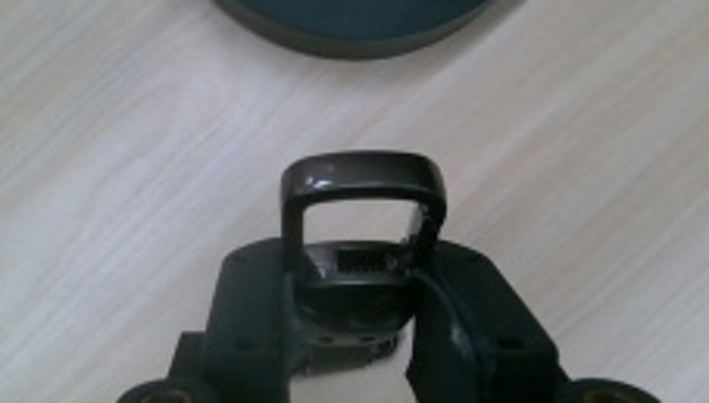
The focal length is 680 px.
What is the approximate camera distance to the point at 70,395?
0.24 m

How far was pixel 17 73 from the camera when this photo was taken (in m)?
0.25

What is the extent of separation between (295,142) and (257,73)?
30mm

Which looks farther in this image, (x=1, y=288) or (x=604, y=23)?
(x=604, y=23)

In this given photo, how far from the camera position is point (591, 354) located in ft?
0.88

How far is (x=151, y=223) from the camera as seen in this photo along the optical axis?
25.2 cm

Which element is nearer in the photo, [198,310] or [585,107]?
[198,310]

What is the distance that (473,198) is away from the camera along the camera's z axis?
0.27 m

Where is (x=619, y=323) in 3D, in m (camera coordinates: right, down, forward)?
(0.102, 0.048, 0.271)

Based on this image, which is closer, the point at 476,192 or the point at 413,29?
the point at 413,29

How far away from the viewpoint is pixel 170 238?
25.2 centimetres

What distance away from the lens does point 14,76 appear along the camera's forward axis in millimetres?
249

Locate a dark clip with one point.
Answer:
(363, 242)

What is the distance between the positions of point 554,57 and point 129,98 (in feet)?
0.54

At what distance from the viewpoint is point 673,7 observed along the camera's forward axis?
28.0 centimetres

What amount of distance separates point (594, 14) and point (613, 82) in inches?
1.08

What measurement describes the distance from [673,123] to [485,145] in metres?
0.07

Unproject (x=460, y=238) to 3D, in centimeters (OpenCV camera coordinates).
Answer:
(4.0, 1.5, 26.5)
